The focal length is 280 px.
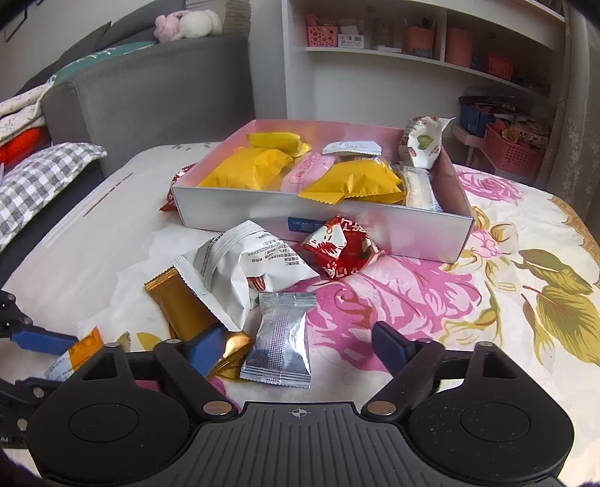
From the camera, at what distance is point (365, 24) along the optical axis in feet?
2.396

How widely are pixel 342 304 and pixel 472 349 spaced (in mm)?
95

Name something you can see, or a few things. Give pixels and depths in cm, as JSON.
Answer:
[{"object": "red candy packet", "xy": [339, 253], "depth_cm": 17.6}, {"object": "crumpled white bag", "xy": [240, 268], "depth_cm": 15.3}, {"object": "pink box", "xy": [240, 210], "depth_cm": 22.3}, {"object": "gold bar wrapper", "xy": [185, 305], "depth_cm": 17.7}, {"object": "small silver packet", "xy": [279, 343], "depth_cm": 14.8}]

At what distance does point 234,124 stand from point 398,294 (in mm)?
964

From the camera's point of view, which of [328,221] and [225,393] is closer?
[225,393]

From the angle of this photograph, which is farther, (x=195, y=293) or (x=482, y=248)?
(x=482, y=248)

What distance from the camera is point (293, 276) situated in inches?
6.89

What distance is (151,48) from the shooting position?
1.500 feet

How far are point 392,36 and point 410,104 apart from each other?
1.057 feet

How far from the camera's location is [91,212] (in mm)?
294

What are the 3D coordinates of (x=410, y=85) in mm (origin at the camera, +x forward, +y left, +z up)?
(930, -454, 720)

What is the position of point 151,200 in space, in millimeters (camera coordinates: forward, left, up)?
(298, 180, 71)

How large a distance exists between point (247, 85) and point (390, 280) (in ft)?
3.507

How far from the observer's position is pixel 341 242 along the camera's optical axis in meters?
0.183

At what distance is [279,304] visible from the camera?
0.166 m

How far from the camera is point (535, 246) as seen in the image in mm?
217

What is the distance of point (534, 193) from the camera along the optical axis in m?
0.304

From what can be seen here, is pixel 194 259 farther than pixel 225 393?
Yes
